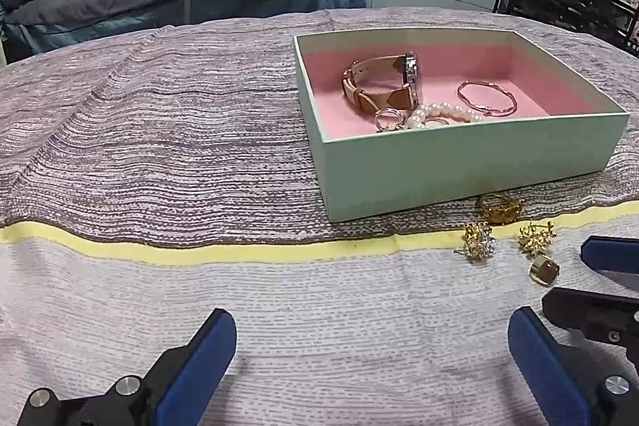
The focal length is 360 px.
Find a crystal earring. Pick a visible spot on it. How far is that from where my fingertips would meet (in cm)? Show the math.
Where the fingertips would meet: at (369, 302), depth ≈ 13.1 cm
Crystal earring: at (479, 239), depth ≈ 16.7 cm
Ahead = object depth - fingertip depth = 16.7 - 13.1 = 3.6 cm
Right of the fingertips ≈ 5.3 cm
Down from the fingertips ≈ -2.0 cm
Distance = √(ahead² + right² + down²) = √(3.6² + 5.3² + (-2.0)²) = 6.7 cm
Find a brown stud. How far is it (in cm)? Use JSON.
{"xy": [544, 271], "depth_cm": 15.4}
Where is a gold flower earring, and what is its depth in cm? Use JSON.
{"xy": [536, 236], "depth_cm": 17.1}
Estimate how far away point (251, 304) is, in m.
0.139
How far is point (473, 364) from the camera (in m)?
0.125
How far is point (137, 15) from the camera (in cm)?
74.8
